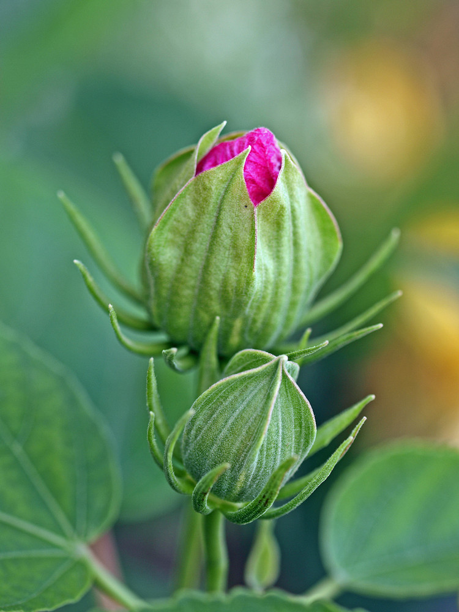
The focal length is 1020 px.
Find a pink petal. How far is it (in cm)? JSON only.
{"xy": [254, 162], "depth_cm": 14.6}
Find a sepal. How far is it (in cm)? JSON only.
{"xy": [249, 426], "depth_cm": 13.9}
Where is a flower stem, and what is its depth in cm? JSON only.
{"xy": [190, 550], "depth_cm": 18.6}
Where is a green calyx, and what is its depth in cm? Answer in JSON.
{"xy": [227, 263], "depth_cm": 14.7}
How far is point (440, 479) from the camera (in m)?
0.202
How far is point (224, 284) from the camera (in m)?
0.148
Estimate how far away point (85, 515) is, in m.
0.184
